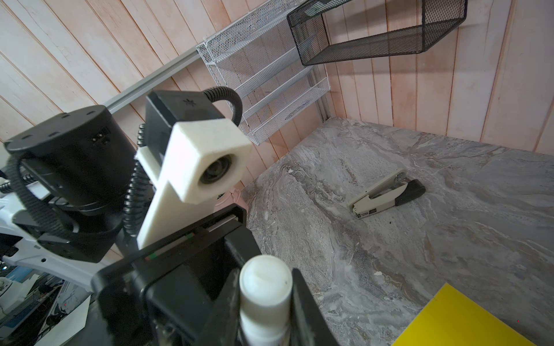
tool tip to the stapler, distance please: around 16.9 inches
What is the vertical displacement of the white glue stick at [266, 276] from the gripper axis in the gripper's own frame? up: 0.6 inches
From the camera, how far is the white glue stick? around 3.1 inches
